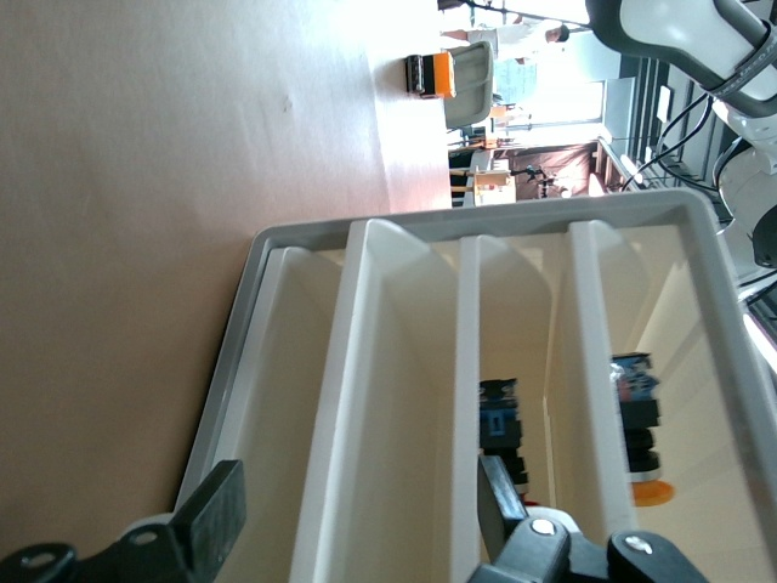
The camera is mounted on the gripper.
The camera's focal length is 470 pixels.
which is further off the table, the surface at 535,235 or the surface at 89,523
surface at 535,235
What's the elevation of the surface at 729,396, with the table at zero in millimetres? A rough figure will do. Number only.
280
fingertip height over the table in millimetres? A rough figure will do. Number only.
126
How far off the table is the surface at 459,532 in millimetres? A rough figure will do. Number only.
153
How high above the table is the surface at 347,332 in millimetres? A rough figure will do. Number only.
89
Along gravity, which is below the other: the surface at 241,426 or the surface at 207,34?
surface at 207,34
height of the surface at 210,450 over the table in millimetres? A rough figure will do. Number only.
15
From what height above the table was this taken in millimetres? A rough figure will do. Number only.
176
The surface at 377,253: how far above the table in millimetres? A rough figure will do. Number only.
94
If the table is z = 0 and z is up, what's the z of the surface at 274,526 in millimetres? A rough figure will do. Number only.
35
